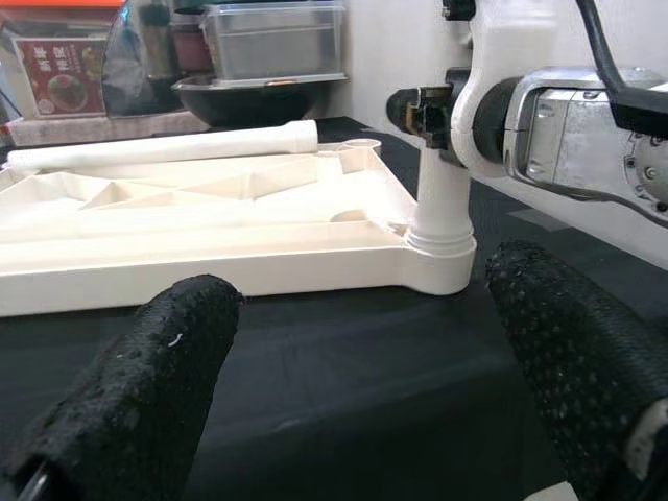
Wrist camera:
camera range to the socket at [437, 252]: 0.305 m
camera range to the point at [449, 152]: 0.264 m
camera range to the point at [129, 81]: 1.070 m
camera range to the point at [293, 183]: 0.517 m
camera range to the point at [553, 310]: 0.075 m
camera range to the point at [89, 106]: 1.081 m
